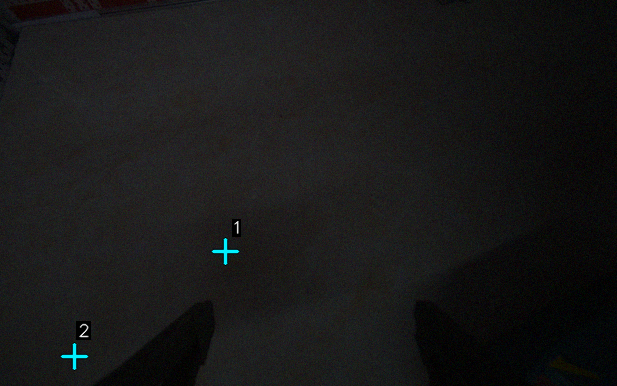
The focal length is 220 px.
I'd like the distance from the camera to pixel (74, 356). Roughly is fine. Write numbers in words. Seventeen centimetres.
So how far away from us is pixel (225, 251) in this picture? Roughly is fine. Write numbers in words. Twenty centimetres.
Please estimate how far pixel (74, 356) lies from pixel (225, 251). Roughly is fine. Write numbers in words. Thirteen centimetres.
